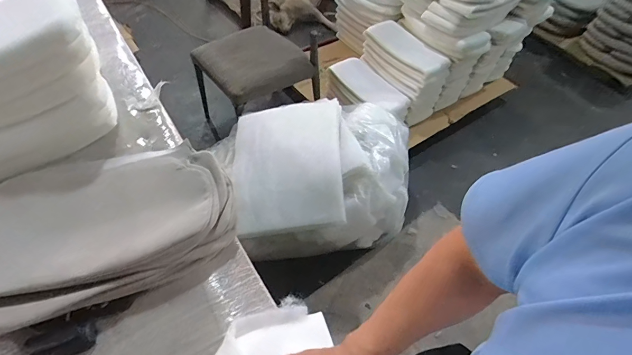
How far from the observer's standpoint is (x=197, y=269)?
68.4cm

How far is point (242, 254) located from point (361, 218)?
64.1cm

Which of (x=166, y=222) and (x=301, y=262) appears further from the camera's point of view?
(x=301, y=262)

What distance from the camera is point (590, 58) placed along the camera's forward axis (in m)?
2.04

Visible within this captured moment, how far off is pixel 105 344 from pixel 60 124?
482 mm

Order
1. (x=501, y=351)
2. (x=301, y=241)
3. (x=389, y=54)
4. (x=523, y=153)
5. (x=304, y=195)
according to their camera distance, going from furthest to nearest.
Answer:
(x=523, y=153)
(x=389, y=54)
(x=301, y=241)
(x=304, y=195)
(x=501, y=351)

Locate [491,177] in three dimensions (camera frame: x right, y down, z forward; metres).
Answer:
(0.195, 0.000, 0.393)

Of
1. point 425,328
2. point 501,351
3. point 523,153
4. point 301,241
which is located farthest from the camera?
point 523,153

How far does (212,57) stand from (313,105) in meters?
0.60

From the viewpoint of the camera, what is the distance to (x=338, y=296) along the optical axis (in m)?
1.43

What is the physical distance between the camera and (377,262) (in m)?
1.49

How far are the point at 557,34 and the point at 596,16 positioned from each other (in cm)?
19.8

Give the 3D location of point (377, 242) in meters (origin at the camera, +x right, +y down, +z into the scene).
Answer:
(0.261, 0.279, 1.509)

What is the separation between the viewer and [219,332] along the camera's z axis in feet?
2.05

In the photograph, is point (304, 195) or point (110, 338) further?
point (304, 195)

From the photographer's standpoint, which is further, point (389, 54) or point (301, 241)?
point (389, 54)

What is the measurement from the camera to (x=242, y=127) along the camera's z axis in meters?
1.43

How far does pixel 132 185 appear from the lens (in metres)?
0.72

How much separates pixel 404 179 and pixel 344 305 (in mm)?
564

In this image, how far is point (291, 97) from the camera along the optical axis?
2120 mm

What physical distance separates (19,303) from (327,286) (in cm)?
102.2

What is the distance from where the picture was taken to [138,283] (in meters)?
0.65

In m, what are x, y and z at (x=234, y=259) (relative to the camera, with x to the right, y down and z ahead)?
(-0.168, 0.170, 0.731)
